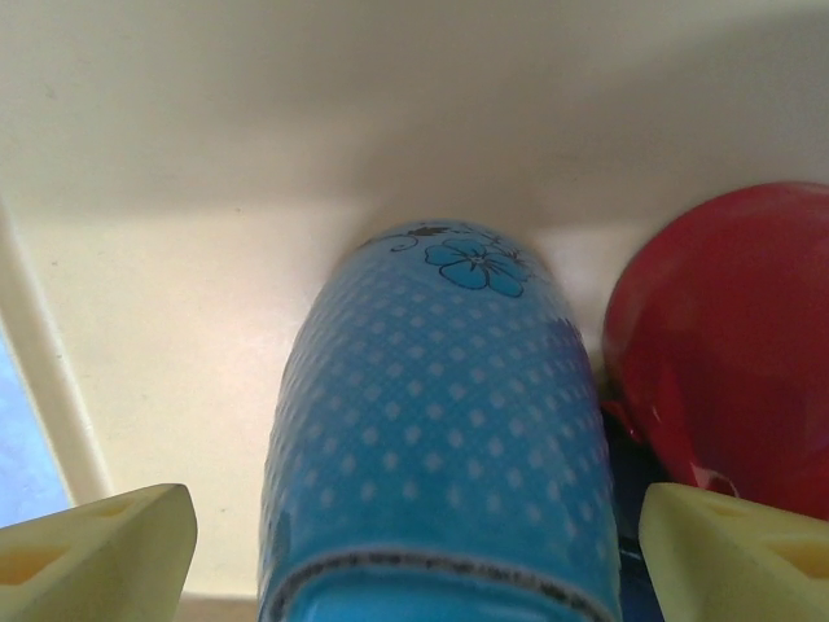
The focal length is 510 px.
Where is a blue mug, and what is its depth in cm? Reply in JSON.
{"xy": [435, 428], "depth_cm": 7.7}
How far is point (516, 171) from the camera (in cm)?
14.1
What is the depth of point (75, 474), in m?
0.189
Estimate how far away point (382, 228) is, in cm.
15.0
